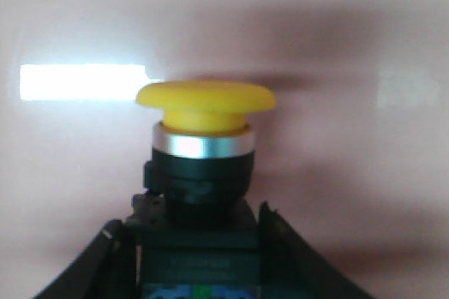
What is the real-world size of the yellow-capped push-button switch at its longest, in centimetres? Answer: 3.0
